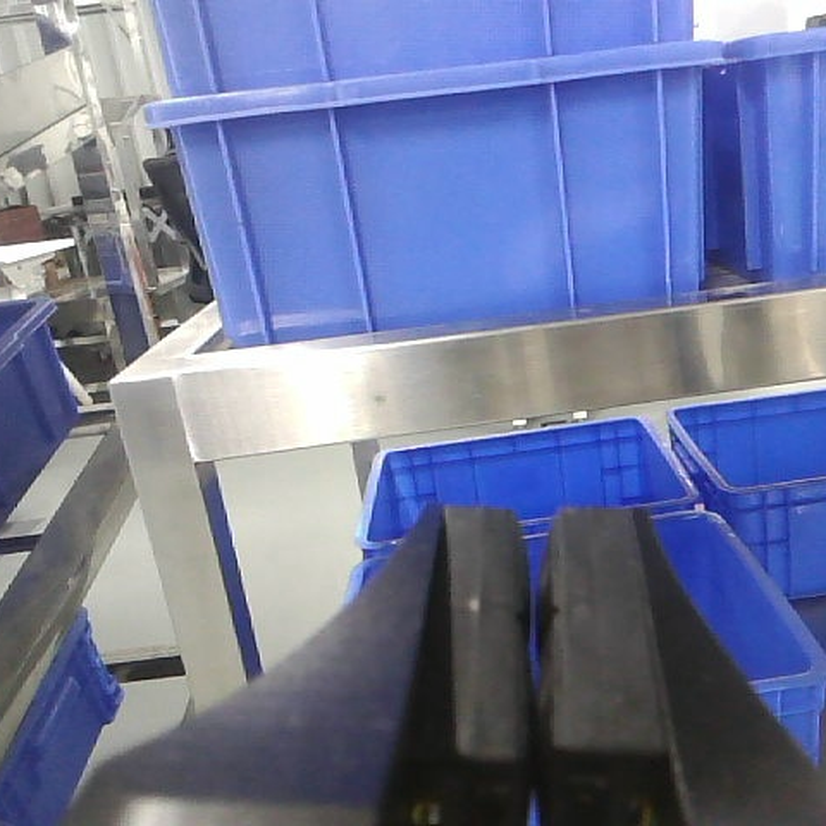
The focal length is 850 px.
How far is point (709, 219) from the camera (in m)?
0.653
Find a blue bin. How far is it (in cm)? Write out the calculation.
Location: (520, 188)
Endpoints: (201, 227), (700, 170)
Size in pixels = √((700 - 201)² + (227 - 170)²) = 502 px
Actual size ≈ 32.1 cm
Depth = focal length · actual size / size in pixels = 850 · 32.1 / 502 = 54.4 cm
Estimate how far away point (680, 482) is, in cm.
110.6
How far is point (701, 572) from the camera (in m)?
0.977
